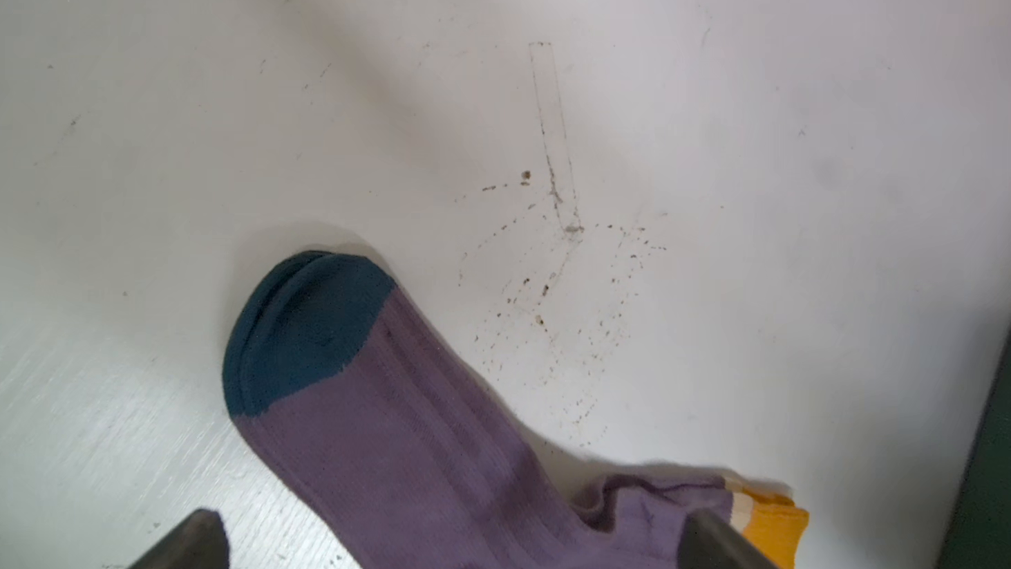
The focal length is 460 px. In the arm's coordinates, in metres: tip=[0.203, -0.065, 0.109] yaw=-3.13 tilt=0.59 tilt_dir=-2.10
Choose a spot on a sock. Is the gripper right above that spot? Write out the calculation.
Sock: pixel (409, 447)
Where the gripper would land: (374, 420)
Error right in the image ≈ 0.015 m
Error up in the image ≈ -0.012 m
Image right, in the arm's axes = (cos(yaw), sin(yaw)) = (cos(-3.13), sin(-3.13)) = (-1.000, -0.012)
Image up, in the arm's axes = (-sin(yaw), cos(yaw)) = (0.012, -1.000)
Move = error right × image right + error up × image up = 0.015 × (-1.000, -0.012) + (-0.012) × (0.012, -1.000) = (-0.015, 0.012) m
Goal = tip + move = (0.203, -0.065) + (-0.015, 0.012) = (0.188, -0.053) m
Distance to move = √((-0.015)² + 0.012²) = 0.019 m
Lined up (within 0.02 m)? 0.019 < 0.02, so yes
